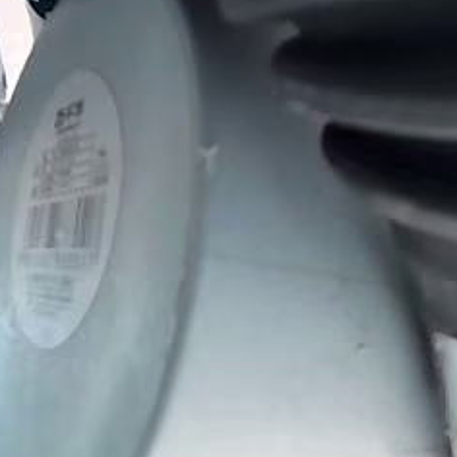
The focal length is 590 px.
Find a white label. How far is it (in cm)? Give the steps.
Location: (74, 159)
Opposite edges: (46, 345), (88, 71)
Apparent size = sqrt((88 - 46)^2 + (345 - 71)^2) = 277 px
Real size ≈ 4.1 cm
Depth = focal length * real size / apparent size = 590 * 4.1 / 277 = 8.7 cm
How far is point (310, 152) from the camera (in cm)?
7.0
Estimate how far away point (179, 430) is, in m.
0.066
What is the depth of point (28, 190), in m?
0.099
